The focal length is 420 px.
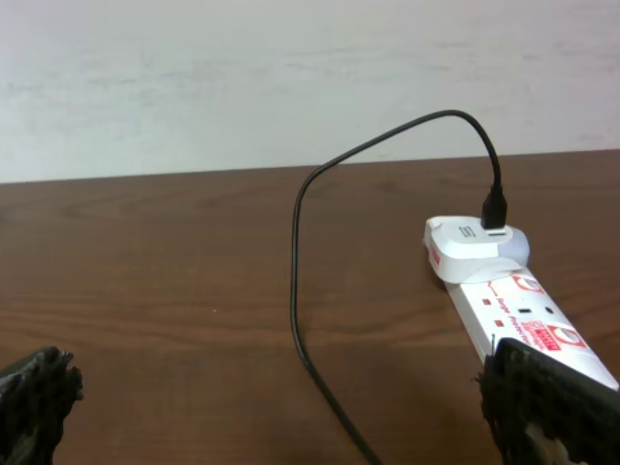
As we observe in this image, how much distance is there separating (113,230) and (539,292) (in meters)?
0.433

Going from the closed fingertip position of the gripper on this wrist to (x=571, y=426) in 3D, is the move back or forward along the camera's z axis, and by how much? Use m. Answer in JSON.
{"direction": "back", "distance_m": 0.022}

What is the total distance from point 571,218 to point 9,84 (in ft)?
2.350

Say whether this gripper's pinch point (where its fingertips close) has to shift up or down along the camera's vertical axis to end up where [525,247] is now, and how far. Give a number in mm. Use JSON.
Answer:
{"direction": "up", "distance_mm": 23}

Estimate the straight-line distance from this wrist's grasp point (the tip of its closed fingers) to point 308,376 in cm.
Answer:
21.0

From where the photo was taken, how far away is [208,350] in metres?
0.315

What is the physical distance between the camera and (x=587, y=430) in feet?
0.229

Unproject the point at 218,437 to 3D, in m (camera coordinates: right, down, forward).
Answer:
(-0.057, 0.127, 0.256)

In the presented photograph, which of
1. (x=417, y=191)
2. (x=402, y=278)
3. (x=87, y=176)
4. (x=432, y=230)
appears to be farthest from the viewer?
(x=87, y=176)

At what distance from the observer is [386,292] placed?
0.364 metres

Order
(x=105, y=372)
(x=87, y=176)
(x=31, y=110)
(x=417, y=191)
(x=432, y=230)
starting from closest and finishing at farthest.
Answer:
(x=105, y=372) < (x=432, y=230) < (x=417, y=191) < (x=31, y=110) < (x=87, y=176)

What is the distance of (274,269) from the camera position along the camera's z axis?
0.400 meters

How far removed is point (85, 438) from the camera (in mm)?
255

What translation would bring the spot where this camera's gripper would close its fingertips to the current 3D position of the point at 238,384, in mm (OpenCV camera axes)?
(-41, 72, 195)

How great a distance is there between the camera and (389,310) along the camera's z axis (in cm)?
34.5

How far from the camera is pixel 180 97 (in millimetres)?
559

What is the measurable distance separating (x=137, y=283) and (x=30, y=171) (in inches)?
14.50

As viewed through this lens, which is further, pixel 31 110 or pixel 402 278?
pixel 31 110

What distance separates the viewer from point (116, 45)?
1.705 feet

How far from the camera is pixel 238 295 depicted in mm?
369

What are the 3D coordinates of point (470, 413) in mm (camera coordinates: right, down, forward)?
(99, 113, 270)

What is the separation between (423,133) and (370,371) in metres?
0.404

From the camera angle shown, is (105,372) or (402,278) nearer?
(105,372)

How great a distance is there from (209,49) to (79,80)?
18.6 cm

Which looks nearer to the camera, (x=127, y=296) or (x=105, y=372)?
(x=105, y=372)

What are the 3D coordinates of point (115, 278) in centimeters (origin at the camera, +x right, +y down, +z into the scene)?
(-19.2, 4.5, 39.7)

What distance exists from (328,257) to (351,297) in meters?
0.060
